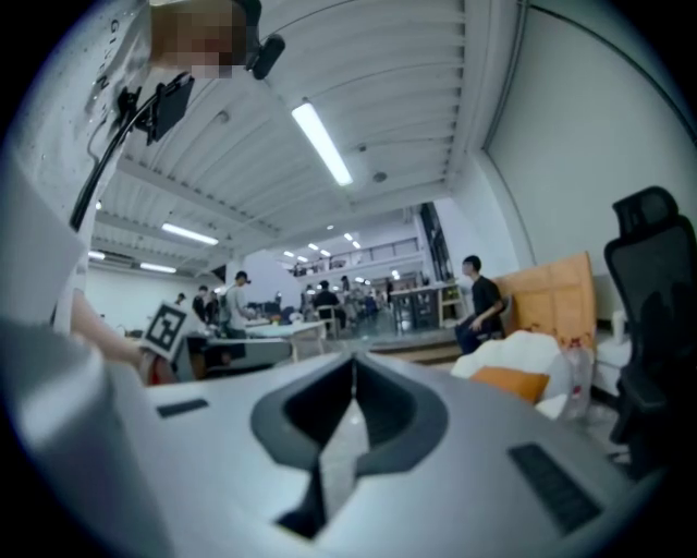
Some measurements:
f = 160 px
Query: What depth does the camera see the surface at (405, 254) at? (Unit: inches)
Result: I'd estimate 205.3 inches.
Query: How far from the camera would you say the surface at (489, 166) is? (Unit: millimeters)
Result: Its depth is about 1428 millimeters.
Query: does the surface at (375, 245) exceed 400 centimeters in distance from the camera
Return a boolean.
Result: True
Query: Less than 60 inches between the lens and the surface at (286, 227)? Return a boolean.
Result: False
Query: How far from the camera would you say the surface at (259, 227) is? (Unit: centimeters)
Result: I'd say 312.4 centimeters.
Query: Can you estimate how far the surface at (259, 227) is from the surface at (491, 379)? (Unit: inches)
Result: Around 158.8 inches.
